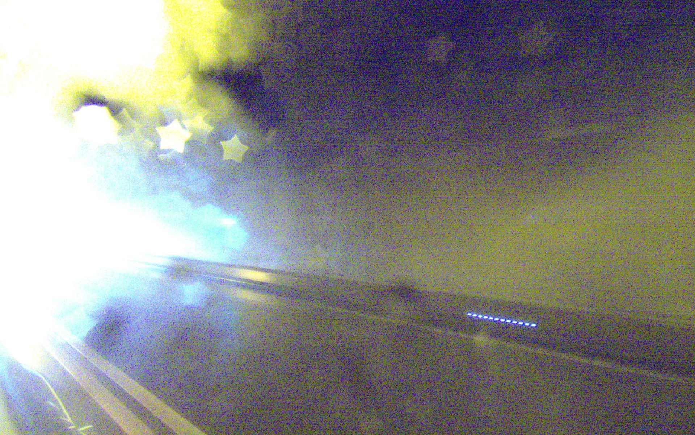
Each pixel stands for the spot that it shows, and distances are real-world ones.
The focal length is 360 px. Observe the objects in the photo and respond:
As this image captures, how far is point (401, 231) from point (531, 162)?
267 centimetres

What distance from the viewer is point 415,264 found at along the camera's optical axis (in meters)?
6.98

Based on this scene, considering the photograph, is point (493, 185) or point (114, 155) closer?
point (493, 185)

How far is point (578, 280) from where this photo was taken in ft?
17.2

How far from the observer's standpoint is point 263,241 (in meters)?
10.3

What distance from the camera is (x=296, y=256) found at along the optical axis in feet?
30.6

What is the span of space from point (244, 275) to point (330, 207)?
3915 millimetres

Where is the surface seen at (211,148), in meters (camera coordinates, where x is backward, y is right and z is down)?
(-11.75, -4.24, -2.14)

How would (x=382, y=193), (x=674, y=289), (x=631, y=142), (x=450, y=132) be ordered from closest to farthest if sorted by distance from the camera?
(x=674, y=289) → (x=631, y=142) → (x=450, y=132) → (x=382, y=193)

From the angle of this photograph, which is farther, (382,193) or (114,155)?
(114,155)

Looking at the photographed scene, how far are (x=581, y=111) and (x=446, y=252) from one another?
9.81 feet

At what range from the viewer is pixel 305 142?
9.06 m

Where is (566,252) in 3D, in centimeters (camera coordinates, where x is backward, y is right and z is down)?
(-538, 334, 52)

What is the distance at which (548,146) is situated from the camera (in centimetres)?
557

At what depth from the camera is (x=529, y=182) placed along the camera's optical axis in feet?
18.9

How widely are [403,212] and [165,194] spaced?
11.3m

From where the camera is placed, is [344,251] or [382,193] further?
[344,251]

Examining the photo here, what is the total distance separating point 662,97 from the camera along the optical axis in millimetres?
4671

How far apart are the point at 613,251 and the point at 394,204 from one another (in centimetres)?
370

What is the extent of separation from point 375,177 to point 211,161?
6.65m

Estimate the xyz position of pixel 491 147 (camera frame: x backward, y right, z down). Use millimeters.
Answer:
(-6130, 2535, -1128)

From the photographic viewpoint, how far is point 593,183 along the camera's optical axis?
5.22 meters

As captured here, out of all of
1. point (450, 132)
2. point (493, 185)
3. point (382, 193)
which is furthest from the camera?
point (382, 193)
